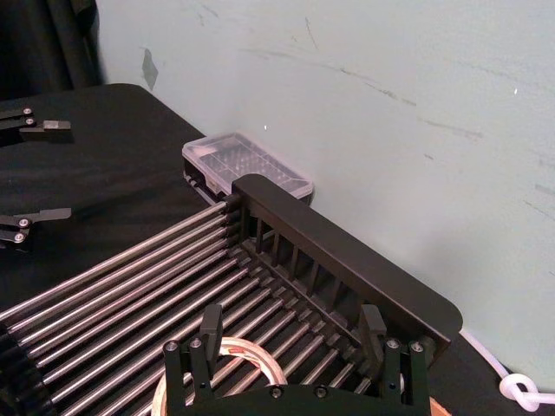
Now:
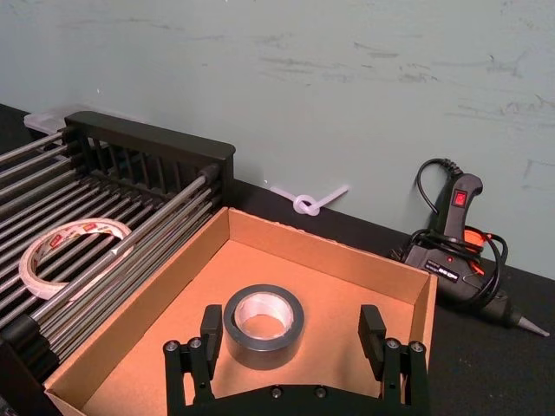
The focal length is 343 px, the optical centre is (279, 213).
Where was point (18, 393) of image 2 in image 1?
out of view
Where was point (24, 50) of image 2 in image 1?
[199, 63]
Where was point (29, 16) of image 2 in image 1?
[216, 33]
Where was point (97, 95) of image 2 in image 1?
[262, 132]
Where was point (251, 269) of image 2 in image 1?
out of view
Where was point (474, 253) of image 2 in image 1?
out of view
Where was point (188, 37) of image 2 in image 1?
[419, 117]
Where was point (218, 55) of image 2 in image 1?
[458, 154]
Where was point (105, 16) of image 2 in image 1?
[305, 56]
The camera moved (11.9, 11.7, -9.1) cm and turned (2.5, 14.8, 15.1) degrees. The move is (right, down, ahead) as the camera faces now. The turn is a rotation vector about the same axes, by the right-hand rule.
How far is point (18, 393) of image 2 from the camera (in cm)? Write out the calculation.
Match in image 1: out of view, so can't triangulate
Estimated depth ≈ 18.3 cm
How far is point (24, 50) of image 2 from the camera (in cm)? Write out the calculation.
Match in image 1: (199, 63)
Lens distortion: small
With the camera's turn undone = (199, 63) rotated by (-2.5, -14.8, -15.1) degrees = (61, 105)
Shift in y = 105 - 50 = 55 px
Pixels from centre = 105 - 213 = -108 px
Depth = (focal length * move down - pixels from centre * move ahead) / shift = (343 * 11.7 - (-108) * (-9.1)) / 55 = (4013.1 - 982.8) / 55 = 3030.3 / 55 = 55.1 cm
